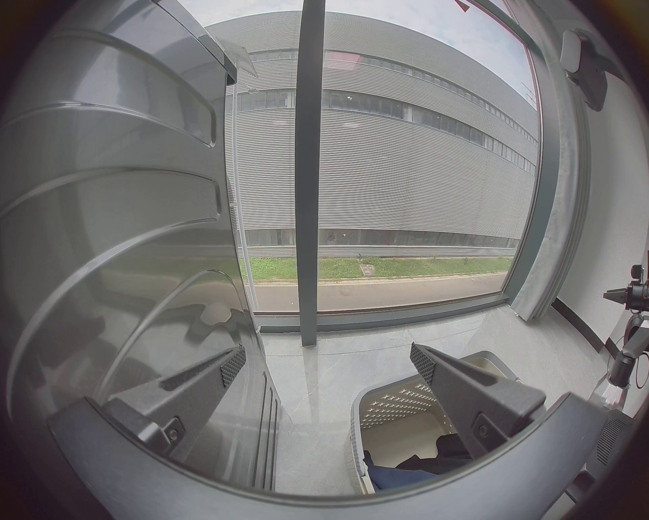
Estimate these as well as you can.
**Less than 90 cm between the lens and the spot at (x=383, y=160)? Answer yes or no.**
yes

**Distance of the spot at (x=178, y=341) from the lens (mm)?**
112 mm

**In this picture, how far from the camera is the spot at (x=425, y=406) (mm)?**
392 mm

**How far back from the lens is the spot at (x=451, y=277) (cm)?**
85.6 cm

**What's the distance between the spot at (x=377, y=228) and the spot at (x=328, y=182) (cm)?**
26.6 cm

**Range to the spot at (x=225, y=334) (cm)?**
19.7 cm

